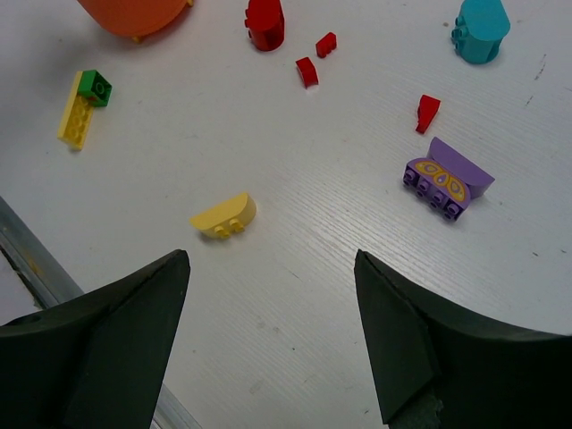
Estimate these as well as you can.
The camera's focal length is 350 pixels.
- Horizontally in the camera view, the space between the curved yellow brick near x=227, y=218 and the green brick near x=94, y=88 lies on which side of the curved yellow brick near x=227, y=218, left or right?
= left
- From the viewpoint of someone facing the lens, which side is the curved yellow brick near x=227, y=218 on when compared to the green brick near x=94, y=88, right or left?
= left
- If the items were numbered upward starting from the bottom of the picture, which of the curved yellow brick near x=227, y=218 or the green brick near x=94, y=88 gets the smaller number?
= the curved yellow brick
